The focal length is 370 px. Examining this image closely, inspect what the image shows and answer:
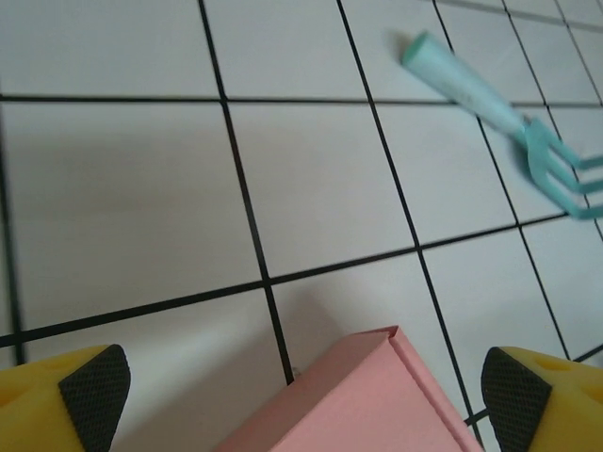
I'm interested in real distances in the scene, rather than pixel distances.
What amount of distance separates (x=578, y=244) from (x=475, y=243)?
115 mm

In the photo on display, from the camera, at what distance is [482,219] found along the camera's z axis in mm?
256

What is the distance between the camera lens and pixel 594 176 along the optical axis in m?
0.333

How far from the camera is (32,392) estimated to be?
2.64 inches

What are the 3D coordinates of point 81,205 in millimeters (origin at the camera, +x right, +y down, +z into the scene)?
(-93, -10, 157)

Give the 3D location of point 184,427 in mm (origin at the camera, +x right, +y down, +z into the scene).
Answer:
(-47, 81, 150)

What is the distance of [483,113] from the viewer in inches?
10.88

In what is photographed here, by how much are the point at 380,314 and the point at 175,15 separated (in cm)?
19.8

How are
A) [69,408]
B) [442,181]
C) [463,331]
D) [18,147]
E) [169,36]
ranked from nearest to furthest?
[69,408]
[18,147]
[169,36]
[463,331]
[442,181]

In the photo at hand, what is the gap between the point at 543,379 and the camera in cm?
7.1

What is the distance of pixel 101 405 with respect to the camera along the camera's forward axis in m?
0.083

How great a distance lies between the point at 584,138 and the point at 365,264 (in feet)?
0.943

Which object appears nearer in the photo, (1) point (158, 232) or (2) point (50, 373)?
(2) point (50, 373)

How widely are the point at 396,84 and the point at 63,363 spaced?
0.824 ft

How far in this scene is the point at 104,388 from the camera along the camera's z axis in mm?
84

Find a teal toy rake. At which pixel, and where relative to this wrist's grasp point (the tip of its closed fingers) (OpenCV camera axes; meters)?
(509,123), offset (0.156, -0.113, 0.185)

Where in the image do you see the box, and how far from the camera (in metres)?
(376, 405), 0.143 metres

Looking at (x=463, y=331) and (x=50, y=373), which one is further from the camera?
(x=463, y=331)

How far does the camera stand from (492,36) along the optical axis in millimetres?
329
